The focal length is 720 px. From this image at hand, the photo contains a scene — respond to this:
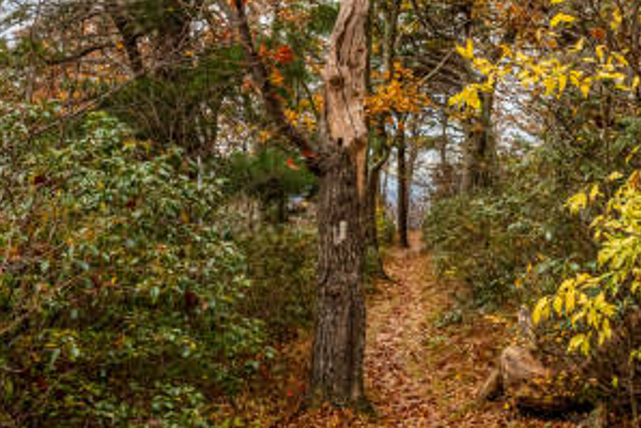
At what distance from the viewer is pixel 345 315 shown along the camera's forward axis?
8.66m

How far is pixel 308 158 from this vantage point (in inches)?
345

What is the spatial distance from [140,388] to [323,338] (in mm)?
4082

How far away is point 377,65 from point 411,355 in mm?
10693

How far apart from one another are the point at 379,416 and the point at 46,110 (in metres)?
5.63

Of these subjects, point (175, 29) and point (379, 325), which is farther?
point (379, 325)

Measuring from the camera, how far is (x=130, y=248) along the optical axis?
15.0 ft

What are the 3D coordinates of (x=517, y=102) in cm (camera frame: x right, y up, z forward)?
(187, 106, 679)

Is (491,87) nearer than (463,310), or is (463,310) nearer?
(491,87)

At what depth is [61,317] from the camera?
4.53 m

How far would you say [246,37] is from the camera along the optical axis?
25.2ft

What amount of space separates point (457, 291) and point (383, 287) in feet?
11.8

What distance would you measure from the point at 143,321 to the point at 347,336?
424 cm

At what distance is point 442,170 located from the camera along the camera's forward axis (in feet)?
99.3

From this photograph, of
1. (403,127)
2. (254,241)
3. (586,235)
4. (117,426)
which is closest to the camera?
(117,426)

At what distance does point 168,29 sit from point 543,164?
6.30 meters

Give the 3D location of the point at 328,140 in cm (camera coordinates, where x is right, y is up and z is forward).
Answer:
(10, 89, 883)

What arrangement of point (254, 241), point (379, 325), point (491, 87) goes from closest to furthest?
point (491, 87) < point (254, 241) < point (379, 325)

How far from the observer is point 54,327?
4.43 m

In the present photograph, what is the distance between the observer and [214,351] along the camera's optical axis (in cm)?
560

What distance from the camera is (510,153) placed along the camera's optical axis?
35.9ft

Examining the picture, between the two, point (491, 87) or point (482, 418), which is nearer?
point (491, 87)

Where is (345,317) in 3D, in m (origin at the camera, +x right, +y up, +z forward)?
(0.30, -1.23, 8.66)
